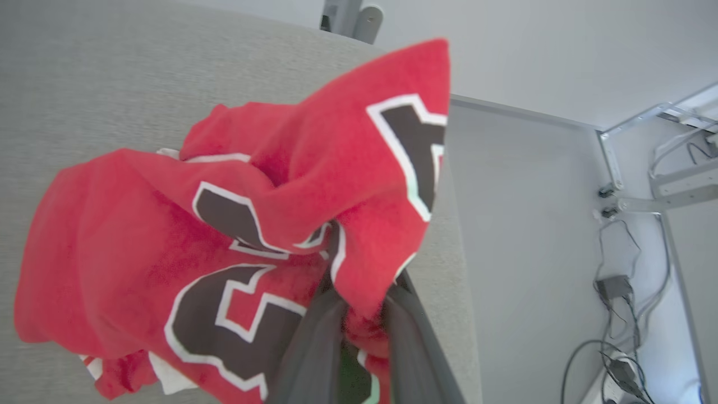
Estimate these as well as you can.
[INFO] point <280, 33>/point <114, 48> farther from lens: point <280, 33>
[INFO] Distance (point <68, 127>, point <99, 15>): 13.0 centimeters
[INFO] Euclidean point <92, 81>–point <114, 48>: 4.1 centimeters
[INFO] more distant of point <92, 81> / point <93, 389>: point <92, 81>
